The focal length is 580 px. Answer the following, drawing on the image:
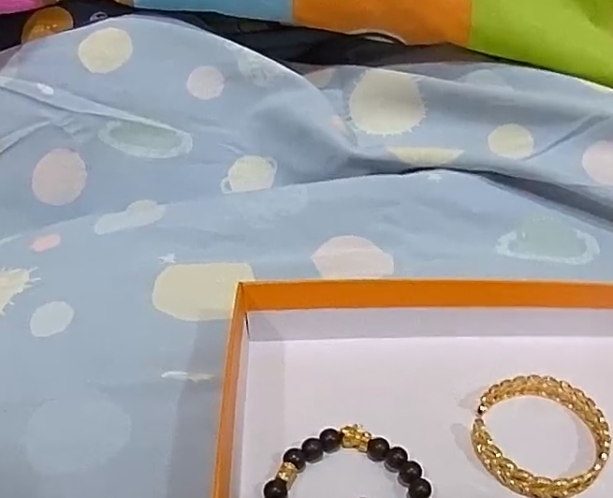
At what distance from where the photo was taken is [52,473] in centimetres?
18.5

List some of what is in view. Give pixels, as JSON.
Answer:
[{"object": "dark bead bracelet", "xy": [296, 458]}]

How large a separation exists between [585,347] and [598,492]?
8.6 centimetres

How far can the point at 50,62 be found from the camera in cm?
43.3

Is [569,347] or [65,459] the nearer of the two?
[65,459]

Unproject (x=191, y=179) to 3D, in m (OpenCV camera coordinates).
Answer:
(-0.085, -0.054, 0.426)

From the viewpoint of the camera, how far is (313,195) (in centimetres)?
34.3

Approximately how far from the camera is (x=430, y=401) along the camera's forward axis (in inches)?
8.62

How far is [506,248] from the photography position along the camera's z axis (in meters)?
0.335

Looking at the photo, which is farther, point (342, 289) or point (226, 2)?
point (226, 2)

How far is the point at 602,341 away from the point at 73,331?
0.840 feet

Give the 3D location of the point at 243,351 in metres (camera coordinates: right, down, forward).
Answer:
(-0.025, 0.041, 0.228)

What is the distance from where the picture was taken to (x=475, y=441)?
0.198 m

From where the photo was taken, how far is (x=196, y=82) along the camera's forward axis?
44.2 centimetres

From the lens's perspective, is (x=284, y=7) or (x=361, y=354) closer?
(x=361, y=354)

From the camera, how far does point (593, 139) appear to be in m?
0.394

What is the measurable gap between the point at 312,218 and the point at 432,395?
0.469 ft

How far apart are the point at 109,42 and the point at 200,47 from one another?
0.249 feet
